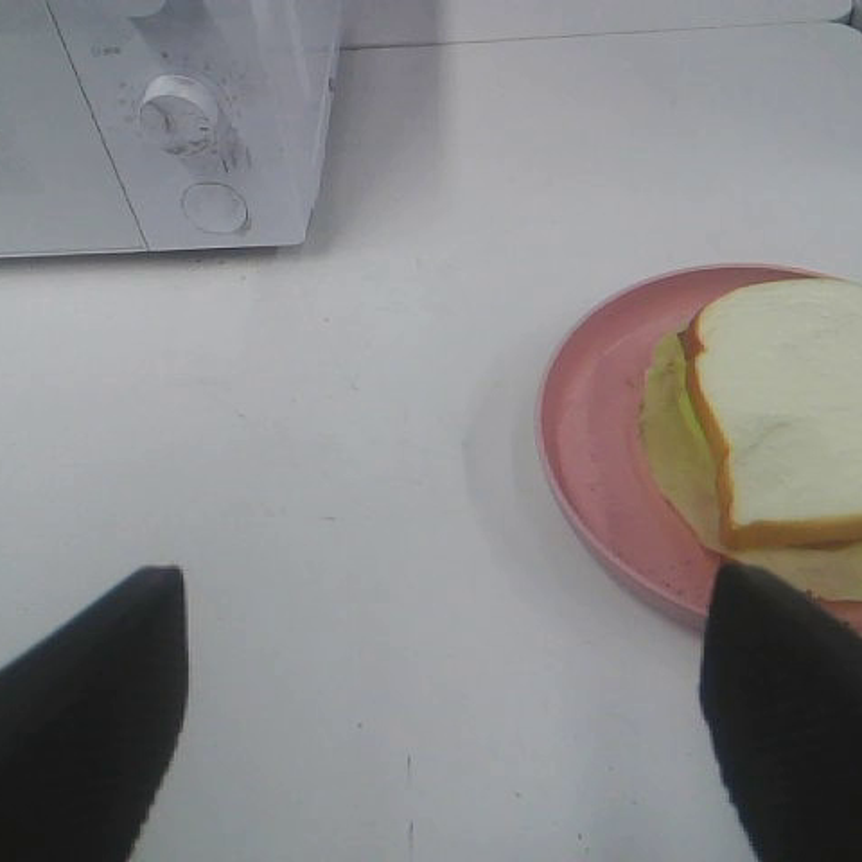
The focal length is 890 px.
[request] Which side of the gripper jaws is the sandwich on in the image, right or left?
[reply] right
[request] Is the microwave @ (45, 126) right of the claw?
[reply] no
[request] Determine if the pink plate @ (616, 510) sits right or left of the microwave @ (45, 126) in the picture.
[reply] right
